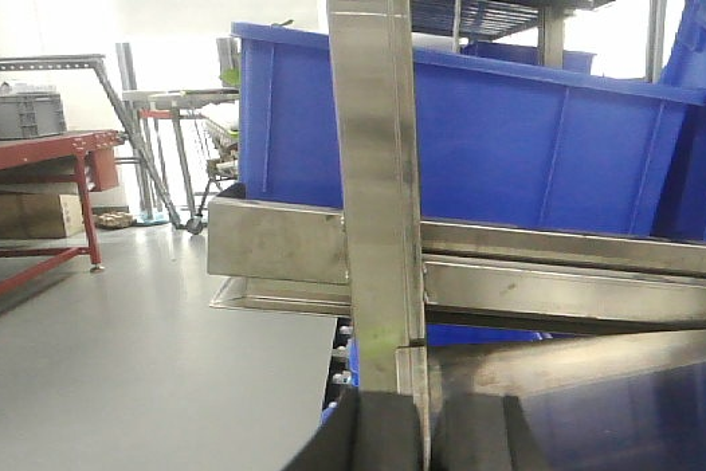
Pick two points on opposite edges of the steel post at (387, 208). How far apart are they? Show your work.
Real size: about 6.0 cm
Opposite edges: (344, 211), (419, 207)
Size in pixels = sqrt((419 - 344)^2 + (211 - 207)^2) = 75 px
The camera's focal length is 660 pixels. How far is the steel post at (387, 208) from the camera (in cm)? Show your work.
Depth = focal length * real size / size in pixels = 660 * 6.0 / 75 = 52.8 cm
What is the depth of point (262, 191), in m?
0.65
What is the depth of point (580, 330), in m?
0.59
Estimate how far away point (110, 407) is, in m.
1.70
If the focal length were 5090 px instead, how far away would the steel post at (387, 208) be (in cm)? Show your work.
Depth = focal length * real size / size in pixels = 5090 * 6.0 / 75 = 407.2 cm
